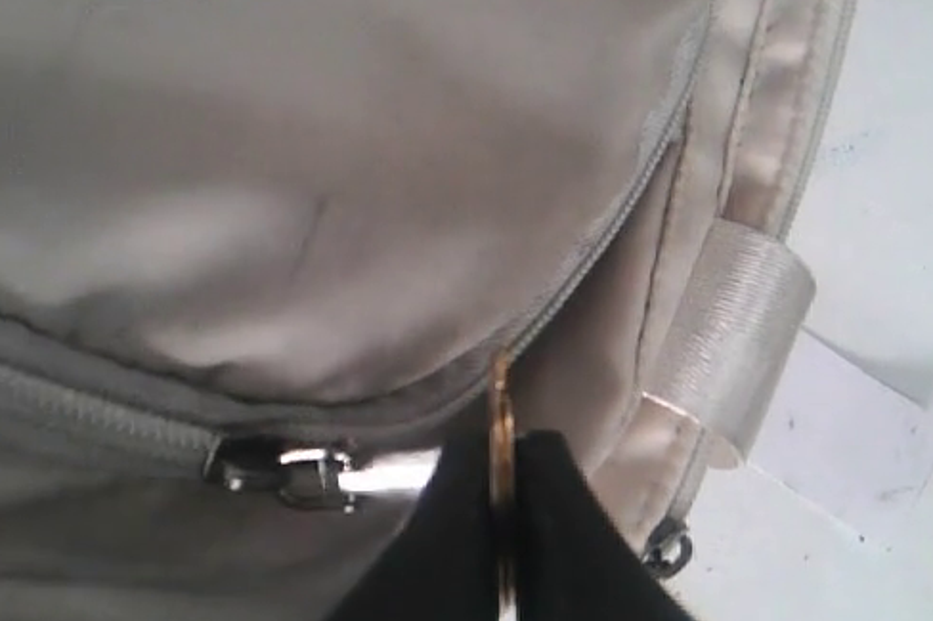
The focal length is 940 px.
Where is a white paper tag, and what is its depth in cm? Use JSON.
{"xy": [859, 449], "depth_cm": 31.9}
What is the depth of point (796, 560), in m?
0.31
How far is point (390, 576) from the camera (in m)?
0.08
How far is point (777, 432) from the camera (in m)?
0.31
